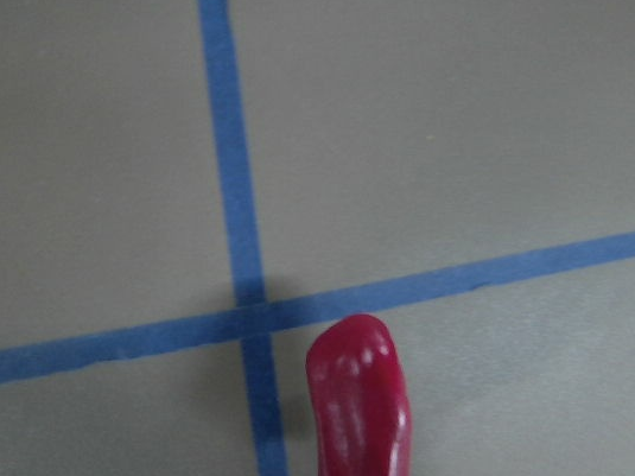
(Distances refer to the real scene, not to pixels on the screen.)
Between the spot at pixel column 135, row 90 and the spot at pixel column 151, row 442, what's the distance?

110 mm

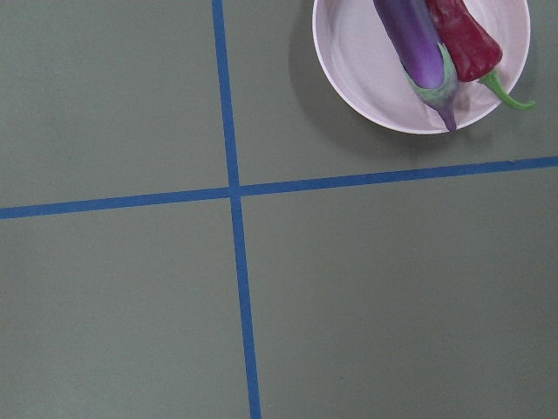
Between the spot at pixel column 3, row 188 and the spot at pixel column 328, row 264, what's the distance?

318 mm

